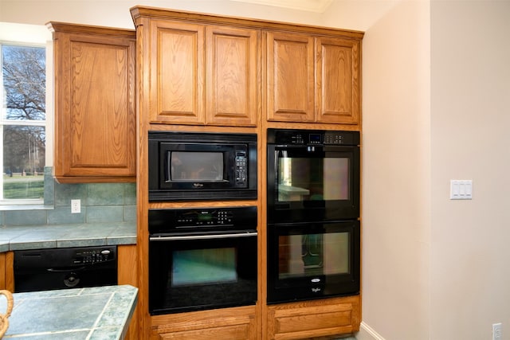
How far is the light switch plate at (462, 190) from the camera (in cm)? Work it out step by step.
Edge pixels: (449, 189), (472, 189)
Actual span ≈ 13.1 cm
Span in the image = 472 − 449 = 23 px
Focal length ≈ 280 px
Distance from the camera = focal length × actual span ÷ span in the image = 280 × 13.1 ÷ 23 = 159.5 cm
